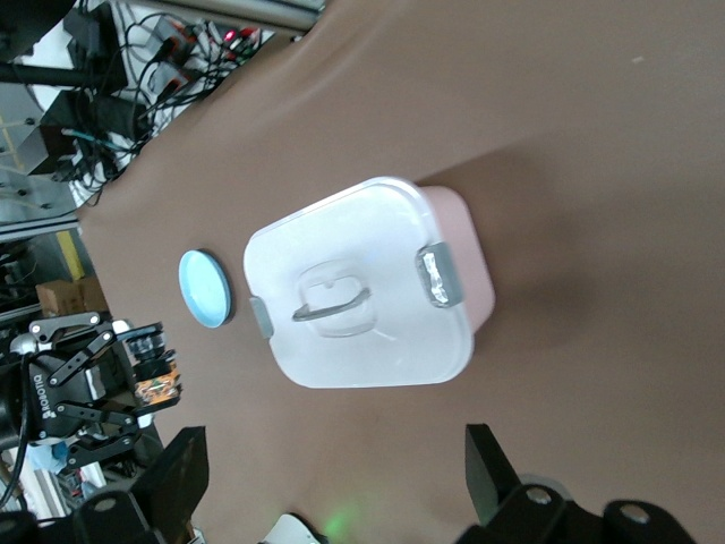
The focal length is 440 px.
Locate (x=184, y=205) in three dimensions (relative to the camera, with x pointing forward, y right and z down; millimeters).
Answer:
(1004, -416, -157)

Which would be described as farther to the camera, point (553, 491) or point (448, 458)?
point (448, 458)

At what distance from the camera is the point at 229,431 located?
1.157 m

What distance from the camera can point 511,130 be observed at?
514mm

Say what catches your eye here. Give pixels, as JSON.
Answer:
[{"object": "switch", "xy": [154, 382]}]

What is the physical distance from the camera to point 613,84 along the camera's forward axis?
0.440m

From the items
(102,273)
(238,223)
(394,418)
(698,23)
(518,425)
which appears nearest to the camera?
(698,23)

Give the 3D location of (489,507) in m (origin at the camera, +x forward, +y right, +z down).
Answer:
(0.119, 0.034, 0.064)

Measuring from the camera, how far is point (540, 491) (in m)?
0.104

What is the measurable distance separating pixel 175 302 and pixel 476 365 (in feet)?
2.787

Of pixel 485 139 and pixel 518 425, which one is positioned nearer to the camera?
pixel 485 139

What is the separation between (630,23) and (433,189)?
249 millimetres

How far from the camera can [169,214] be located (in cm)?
105.4

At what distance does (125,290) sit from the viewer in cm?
134.1

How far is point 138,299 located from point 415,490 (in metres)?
0.974

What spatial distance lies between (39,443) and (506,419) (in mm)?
541

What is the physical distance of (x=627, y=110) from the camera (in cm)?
43.9

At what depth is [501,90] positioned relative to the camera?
1.672ft
